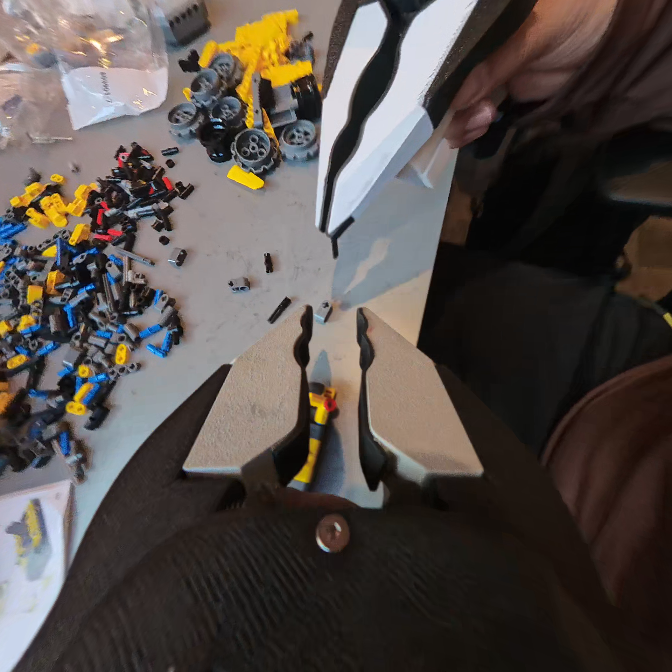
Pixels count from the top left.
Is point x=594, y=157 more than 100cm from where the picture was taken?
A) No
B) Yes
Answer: A) No
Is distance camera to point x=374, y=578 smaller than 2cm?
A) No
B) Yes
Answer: A) No
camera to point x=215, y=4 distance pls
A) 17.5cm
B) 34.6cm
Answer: B) 34.6cm
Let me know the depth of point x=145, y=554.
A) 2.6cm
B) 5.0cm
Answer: B) 5.0cm
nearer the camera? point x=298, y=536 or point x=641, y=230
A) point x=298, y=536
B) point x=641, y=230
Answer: A) point x=298, y=536
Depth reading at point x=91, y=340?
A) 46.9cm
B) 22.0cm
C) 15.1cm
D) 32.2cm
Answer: B) 22.0cm
